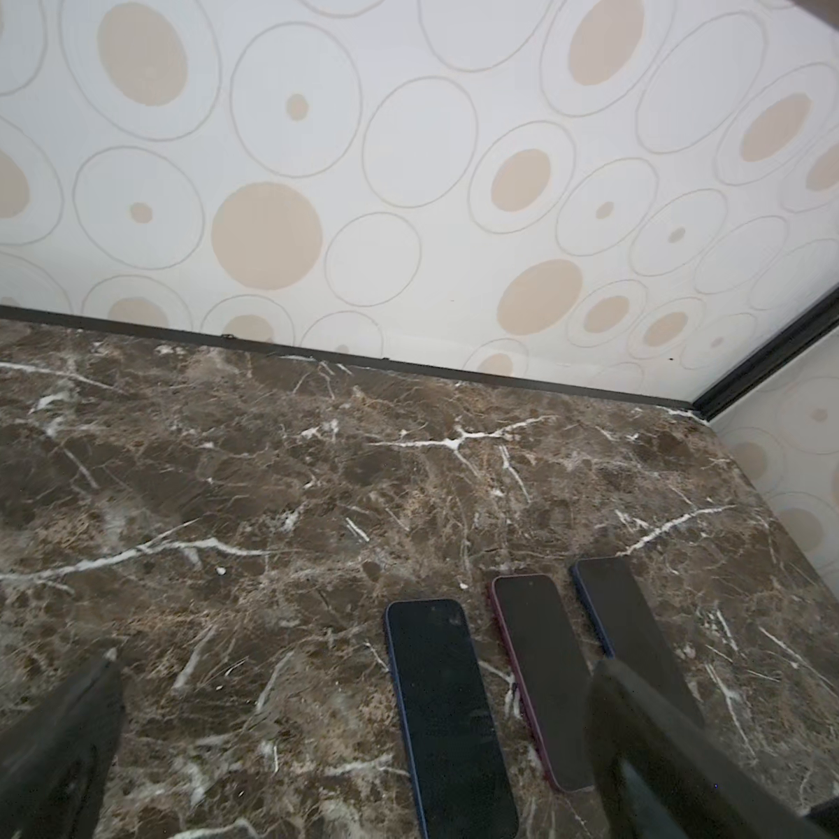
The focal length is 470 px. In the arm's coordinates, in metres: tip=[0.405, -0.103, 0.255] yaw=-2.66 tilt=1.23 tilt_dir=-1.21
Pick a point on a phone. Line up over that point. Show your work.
Phone: pixel (458, 770)
Spot straight below the gripper: (205, 814)
Error right in the picture: about 0.161 m
Error up in the picture: about 0.024 m
Picture right, in the arm's axes = (cos(yaw), sin(yaw)) = (cos(-2.66), sin(-2.66)) = (-0.886, -0.463)
Picture up, in the arm's axes = (-sin(yaw), cos(yaw)) = (0.463, -0.886)
Move = error right * picture right + error up * picture up = 0.161 * (-0.886, -0.463) + 0.024 * (0.463, -0.886) = (-0.132, -0.096) m
Target = tip + move = (0.405, -0.103) + (-0.132, -0.096) = (0.273, -0.199) m
Length of the move = sqrt((-0.132)^2 + (-0.096)^2) = 0.163 m
Lined up before moving (within 0.02 m)? 0.163 >= 0.02, so no
